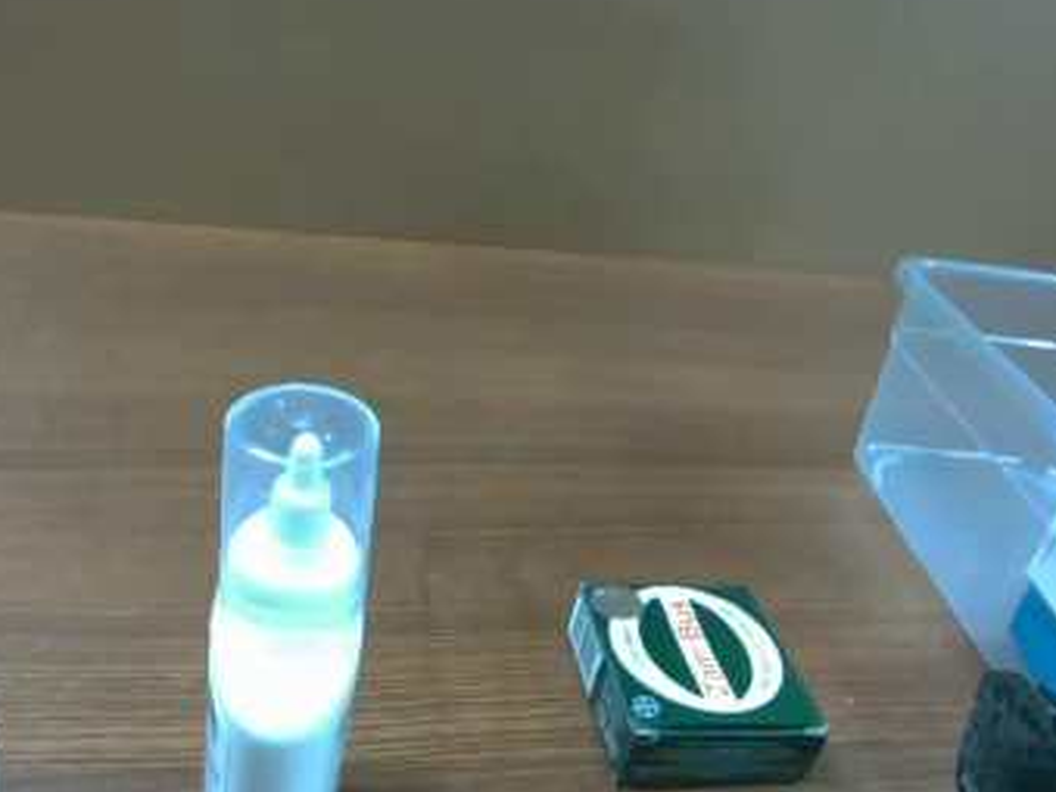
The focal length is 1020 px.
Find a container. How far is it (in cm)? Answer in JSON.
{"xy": [1001, 378], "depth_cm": 36.8}
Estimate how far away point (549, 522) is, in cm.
41.0
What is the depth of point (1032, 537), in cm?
35.5
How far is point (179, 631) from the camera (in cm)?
32.9
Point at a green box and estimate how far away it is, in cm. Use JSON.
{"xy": [705, 706], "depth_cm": 30.2}
